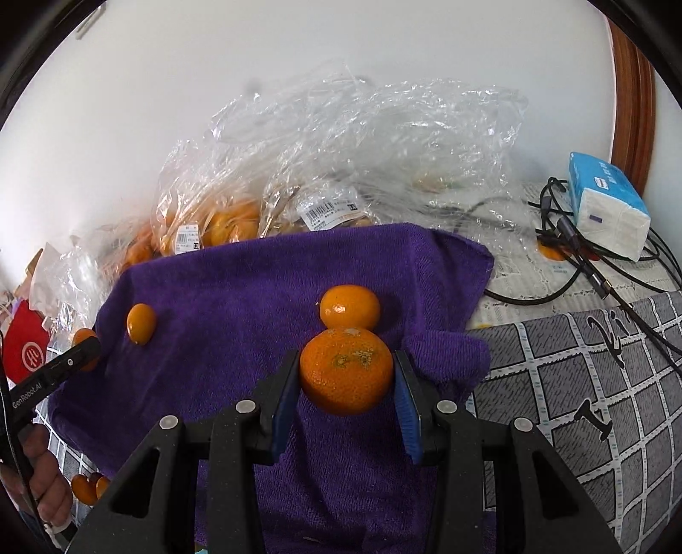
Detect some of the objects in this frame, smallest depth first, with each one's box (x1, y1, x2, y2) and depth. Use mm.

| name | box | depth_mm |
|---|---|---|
| purple towel | [49, 224, 493, 554] | 196 |
| clear plastic bag | [152, 63, 529, 255] | 218 |

